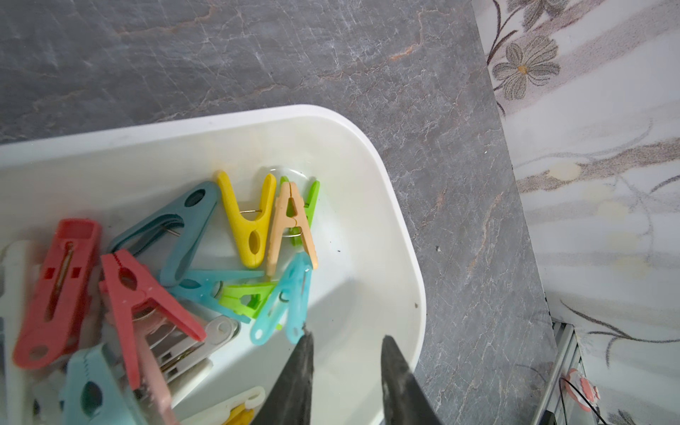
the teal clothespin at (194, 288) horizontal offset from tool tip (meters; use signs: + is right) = -0.080
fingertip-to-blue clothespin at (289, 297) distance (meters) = 0.058
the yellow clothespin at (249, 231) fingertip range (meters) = 0.087
